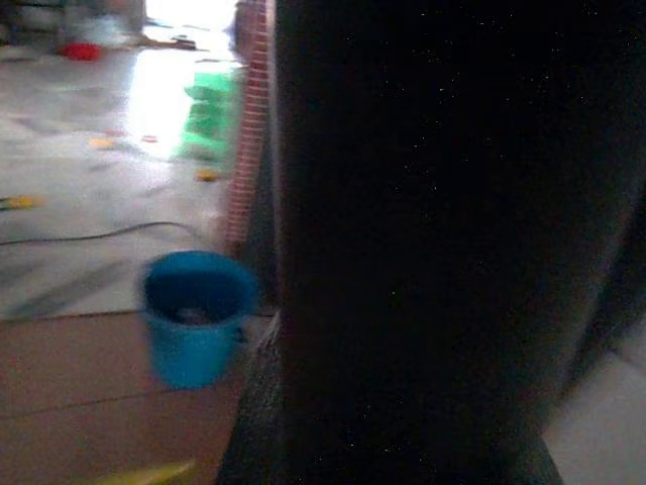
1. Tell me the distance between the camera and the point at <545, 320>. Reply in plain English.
The range from the camera to the point at <545, 320> is 6.2cm.
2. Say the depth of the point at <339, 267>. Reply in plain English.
From the viewpoint of this photo, the point at <339, 267> is 6.1cm away.
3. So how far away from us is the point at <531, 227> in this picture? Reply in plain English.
In this image, the depth of the point at <531, 227> is roughly 5.6cm.
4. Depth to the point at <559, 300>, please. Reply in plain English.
In this image, the depth of the point at <559, 300> is roughly 6.1cm.
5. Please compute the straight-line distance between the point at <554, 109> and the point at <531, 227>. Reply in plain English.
Measured point to point, the point at <554, 109> and the point at <531, 227> are 1.5cm apart.
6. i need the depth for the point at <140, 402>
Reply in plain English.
The range from the camera to the point at <140, 402> is 93.8cm.
